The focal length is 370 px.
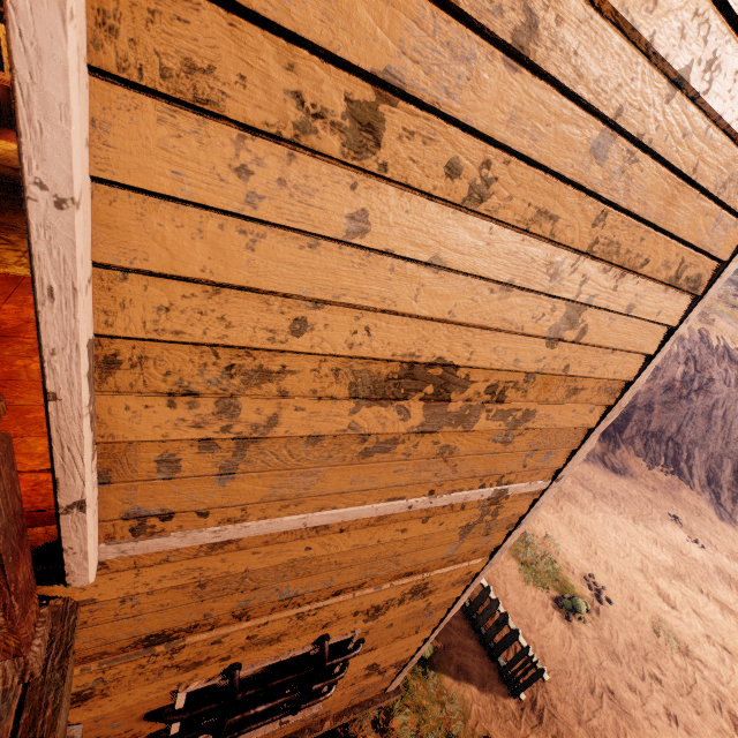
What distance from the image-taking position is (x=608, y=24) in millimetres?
1150

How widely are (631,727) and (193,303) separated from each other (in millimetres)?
9822

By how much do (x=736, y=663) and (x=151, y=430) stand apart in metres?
13.1

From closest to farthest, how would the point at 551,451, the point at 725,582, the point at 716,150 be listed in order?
1. the point at 716,150
2. the point at 551,451
3. the point at 725,582

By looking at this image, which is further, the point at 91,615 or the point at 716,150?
the point at 91,615

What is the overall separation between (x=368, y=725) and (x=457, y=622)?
2.43 meters

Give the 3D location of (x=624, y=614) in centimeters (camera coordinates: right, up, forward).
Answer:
(587, -563, 848)

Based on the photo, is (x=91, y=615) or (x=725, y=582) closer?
(x=91, y=615)

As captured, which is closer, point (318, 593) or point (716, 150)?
point (716, 150)

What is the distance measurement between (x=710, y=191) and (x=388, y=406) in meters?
1.85

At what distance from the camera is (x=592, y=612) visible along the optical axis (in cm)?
821

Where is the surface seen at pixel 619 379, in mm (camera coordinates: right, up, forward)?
(1687, -74, 2482)

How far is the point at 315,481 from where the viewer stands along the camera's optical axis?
1.85 meters

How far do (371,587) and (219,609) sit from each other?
3.86ft

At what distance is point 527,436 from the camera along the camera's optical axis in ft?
8.05

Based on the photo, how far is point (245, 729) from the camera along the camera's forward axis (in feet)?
10.7

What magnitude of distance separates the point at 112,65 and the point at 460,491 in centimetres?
256

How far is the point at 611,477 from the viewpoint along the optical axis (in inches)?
535

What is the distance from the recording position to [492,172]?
4.18 ft

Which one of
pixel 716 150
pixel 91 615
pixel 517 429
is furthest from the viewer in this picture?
pixel 517 429

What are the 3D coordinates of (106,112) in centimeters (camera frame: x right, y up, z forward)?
(-59, 57, 83)

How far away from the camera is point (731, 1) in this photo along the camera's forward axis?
1248 mm

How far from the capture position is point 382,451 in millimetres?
1918
